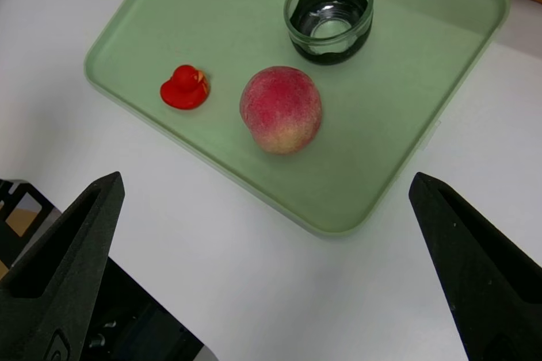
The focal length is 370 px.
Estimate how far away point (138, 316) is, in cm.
49.1
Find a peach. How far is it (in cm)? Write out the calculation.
Position in the image: (279, 100)
Endpoints: (261, 71), (304, 146)
Apparent size = sqrt((304 - 261)**2 + (146 - 71)**2) = 86 px
Actual size ~ 7.4 cm
Distance from the camera = focal length * actual size / apparent size = 370 * 7.4 / 86 = 31.8 cm
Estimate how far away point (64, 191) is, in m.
0.434
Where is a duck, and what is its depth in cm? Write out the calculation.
Position in the image: (185, 90)
Endpoints: (171, 106), (202, 71)
Apparent size = sqrt((202 - 171)**2 + (106 - 71)**2) = 47 px
Actual size ~ 4.8 cm
Distance from the camera = focal length * actual size / apparent size = 370 * 4.8 / 47 = 37.8 cm
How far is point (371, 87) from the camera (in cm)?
34.9
